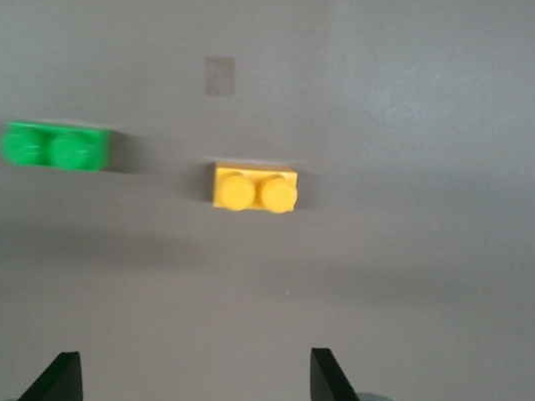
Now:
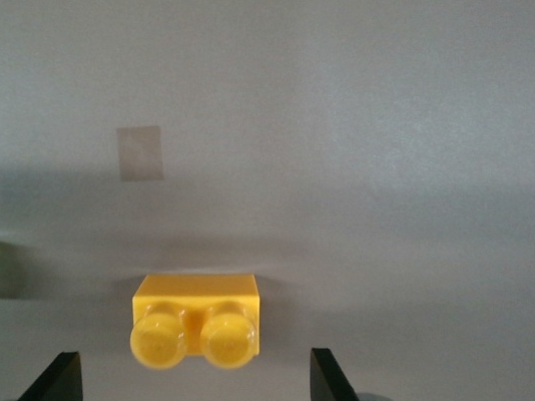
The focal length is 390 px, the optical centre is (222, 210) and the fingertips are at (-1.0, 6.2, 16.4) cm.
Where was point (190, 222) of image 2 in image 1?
[250, 126]
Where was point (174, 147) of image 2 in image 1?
[243, 74]
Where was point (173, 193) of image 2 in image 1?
[240, 106]
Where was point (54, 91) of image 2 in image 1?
[165, 27]
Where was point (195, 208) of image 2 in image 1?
[254, 117]
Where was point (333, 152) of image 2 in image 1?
[349, 85]
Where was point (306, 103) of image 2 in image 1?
[335, 50]
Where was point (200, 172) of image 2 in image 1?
[259, 92]
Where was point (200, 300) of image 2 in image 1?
[258, 173]
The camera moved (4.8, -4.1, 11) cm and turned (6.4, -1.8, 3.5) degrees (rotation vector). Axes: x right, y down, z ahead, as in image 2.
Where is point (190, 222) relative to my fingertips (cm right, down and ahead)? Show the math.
Match in image 1: (250, 126)
Lens distortion: small
With the camera's turn undone = (250, 126) rotated by (-6.4, 1.8, -3.5) degrees = (258, 169)
Shift in x = 258 - 190 = 68 px
Pixels from centre = 258 - 222 = 36 px
Depth = (focal length * move right - pixels from centre * move ahead) / shift = (390 * 4.8 - 36 * 11) / 68 = (1872 - 396) / 68 = 1476 / 68 = 21.7 cm
Right of the camera = (x - centre x) * depth / focal length = (190 - 222) * 21.7 / 390 = -1.8 cm
Down from the camera = (y - centre y) * depth / focal length = (222 - 210) * 21.7 / 390 = 0.7 cm
From the fingertips = (right, down, depth) - fingertips = (-1.8, 0.7, 21.7) - (-1.0, 6.2, 16.4) = (-0.8, -5.5, 5.3) cm
Between the fingers? no
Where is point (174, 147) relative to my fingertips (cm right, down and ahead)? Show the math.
Match in image 1: (243, 74)
Lens distortion: small
With the camera's turn undone = (243, 74) rotated by (-6.4, 1.8, -3.5) degrees = (248, 120)
Shift in x = 248 - 174 = 74 px
Pixels from centre = 248 - 222 = 26 px
Depth = (focal length * move right - pixels from centre * move ahead) / shift = (390 * 4.8 - 26 * 11) / 74 = (1872 - 286) / 74 = 1586 / 74 = 21.4 cm
Right of the camera = (x - centre x) * depth / focal length = (174 - 222) * 21.4 / 390 = -2.6 cm
Down from the camera = (y - centre y) * depth / focal length = (147 - 210) * 21.4 / 390 = -3.5 cm
From the fingertips = (right, down, depth) - fingertips = (-2.6, -3.5, 21.4) - (-1.0, 6.2, 16.4) = (-1.6, -9.7, 5.0) cm
Between the fingers? no
